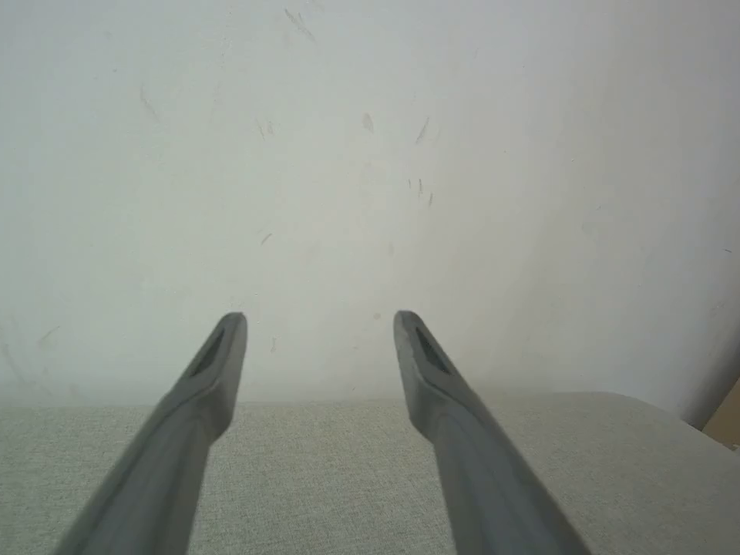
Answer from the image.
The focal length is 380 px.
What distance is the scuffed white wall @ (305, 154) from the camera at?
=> 35.9 centimetres
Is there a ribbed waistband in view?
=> No
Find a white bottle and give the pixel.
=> No white bottle in this image
